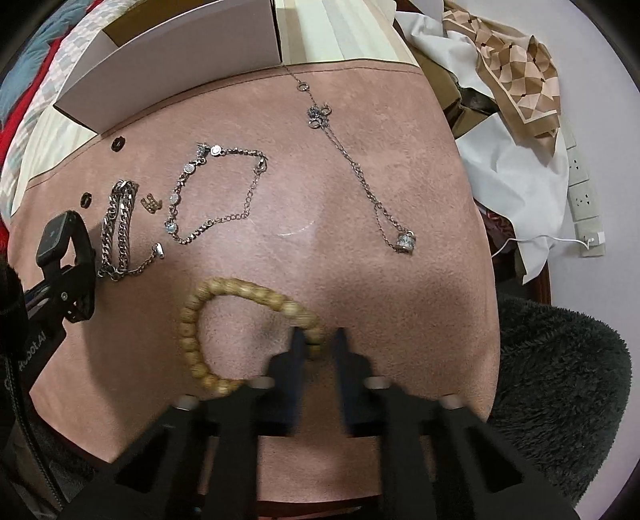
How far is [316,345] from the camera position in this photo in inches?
4.92

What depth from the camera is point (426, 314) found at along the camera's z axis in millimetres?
130

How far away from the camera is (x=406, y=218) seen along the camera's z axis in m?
0.13

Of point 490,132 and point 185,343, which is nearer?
point 185,343

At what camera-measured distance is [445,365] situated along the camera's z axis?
129mm

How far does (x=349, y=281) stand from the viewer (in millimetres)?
130

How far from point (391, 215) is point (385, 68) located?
0.12 m

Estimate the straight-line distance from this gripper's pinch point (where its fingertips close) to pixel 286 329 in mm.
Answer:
19

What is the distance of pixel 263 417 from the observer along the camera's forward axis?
0.07m

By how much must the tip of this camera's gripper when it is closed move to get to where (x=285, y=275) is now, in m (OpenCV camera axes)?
(-0.018, -0.035, 0.001)

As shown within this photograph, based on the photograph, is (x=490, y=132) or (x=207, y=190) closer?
(x=207, y=190)

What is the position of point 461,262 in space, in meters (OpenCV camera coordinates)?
(0.086, -0.006, 0.131)

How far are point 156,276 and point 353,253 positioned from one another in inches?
4.74

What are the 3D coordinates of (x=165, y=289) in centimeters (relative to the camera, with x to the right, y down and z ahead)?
(-9.4, 1.0, 13.0)

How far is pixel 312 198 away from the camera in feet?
0.43

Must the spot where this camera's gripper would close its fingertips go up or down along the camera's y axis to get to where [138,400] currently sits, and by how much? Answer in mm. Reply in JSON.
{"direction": "down", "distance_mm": 58}

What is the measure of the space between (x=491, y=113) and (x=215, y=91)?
60.3 centimetres

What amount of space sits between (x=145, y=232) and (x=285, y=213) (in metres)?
0.09

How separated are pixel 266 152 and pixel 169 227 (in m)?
0.07

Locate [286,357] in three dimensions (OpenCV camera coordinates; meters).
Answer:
(-0.013, 0.035, 0.097)

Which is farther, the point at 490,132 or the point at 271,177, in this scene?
the point at 490,132

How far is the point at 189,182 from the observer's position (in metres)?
0.13

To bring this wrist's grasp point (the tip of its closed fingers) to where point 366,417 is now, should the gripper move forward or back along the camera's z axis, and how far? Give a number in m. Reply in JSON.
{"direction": "back", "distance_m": 0.061}

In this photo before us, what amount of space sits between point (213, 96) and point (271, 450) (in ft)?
0.81

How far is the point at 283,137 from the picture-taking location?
0.13 metres
